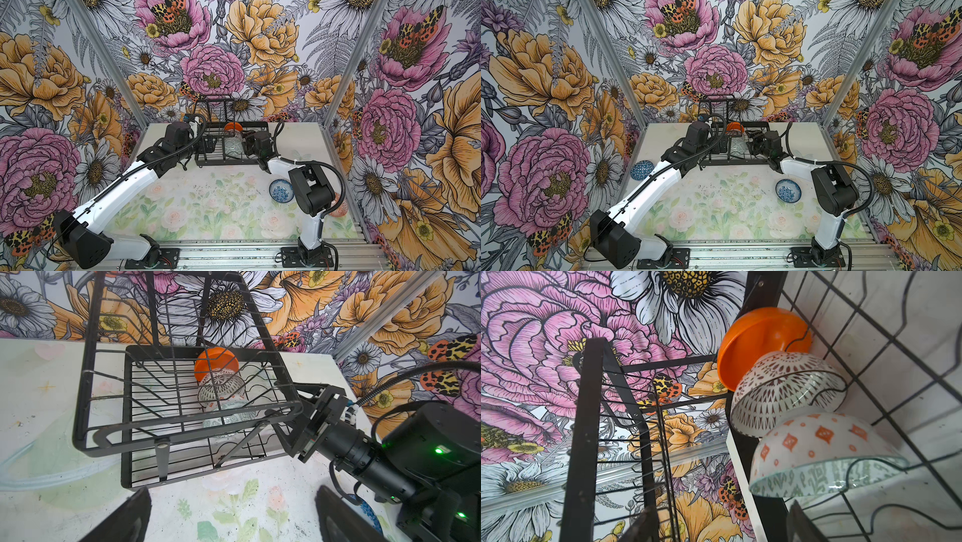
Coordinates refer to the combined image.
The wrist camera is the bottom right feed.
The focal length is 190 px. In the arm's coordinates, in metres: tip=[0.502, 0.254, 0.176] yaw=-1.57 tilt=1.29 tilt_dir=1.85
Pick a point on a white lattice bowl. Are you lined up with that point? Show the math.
White lattice bowl: pixel (784, 388)
Where the gripper would land, going straight down: (892, 456)
Gap right in the picture ≈ -0.122 m
Gap up in the picture ≈ -0.041 m, after correcting for the viewing angle (in raw pixels, the point is above the landing spot)
Picture right, in the arm's axes = (cos(yaw), sin(yaw)) = (cos(-1.57), sin(-1.57)) = (0.001, -1.000)
Picture up, in the arm's axes = (-sin(yaw), cos(yaw)) = (1.000, 0.001)
Move = gap right · picture right + gap up · picture up = -0.122 · (0.001, -1.000) + (-0.041) · (1.000, 0.001) = (-0.041, 0.122) m
Target = tip + move = (0.502, 0.254) + (-0.041, 0.122) = (0.461, 0.376) m
Distance to move = √((-0.041)² + 0.122²) = 0.129 m
Lined up (within 0.02 m)? 0.129 ≥ 0.02, so no
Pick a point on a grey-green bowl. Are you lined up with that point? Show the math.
Grey-green bowl: pixel (817, 444)
Where the gripper would land, going straight down: (892, 456)
Gap right in the picture ≈ -0.020 m
Gap up in the picture ≈ 0.002 m
Picture right, in the arm's axes = (cos(yaw), sin(yaw)) = (cos(-1.57), sin(-1.57)) = (0.001, -1.000)
Picture up, in the arm's axes = (-sin(yaw), cos(yaw)) = (1.000, 0.001)
Move = gap right · picture right + gap up · picture up = -0.020 · (0.001, -1.000) + 0.002 · (1.000, 0.001) = (0.002, 0.020) m
Target = tip + move = (0.502, 0.254) + (0.002, 0.020) = (0.504, 0.274) m
Distance to move = √(0.002² + 0.020²) = 0.02010 m
Lined up (within 0.02 m)? 0.02010 ≥ 0.02, so no
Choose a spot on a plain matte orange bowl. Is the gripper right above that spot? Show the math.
Plain matte orange bowl: pixel (758, 344)
Where the gripper would land, going straight down: (892, 456)
Gap right in the picture ≈ -0.162 m
Gap up in the picture ≈ -0.003 m
Picture right, in the arm's axes = (cos(yaw), sin(yaw)) = (cos(-1.57), sin(-1.57)) = (0.001, -1.000)
Picture up, in the arm's axes = (-sin(yaw), cos(yaw)) = (1.000, 0.001)
Move = gap right · picture right + gap up · picture up = -0.162 · (0.001, -1.000) + (-0.003) · (1.000, 0.001) = (-0.003, 0.162) m
Target = tip + move = (0.502, 0.254) + (-0.003, 0.162) = (0.499, 0.416) m
Distance to move = √((-0.003)² + 0.162²) = 0.162 m
Lined up (within 0.02 m)? 0.162 ≥ 0.02, so no
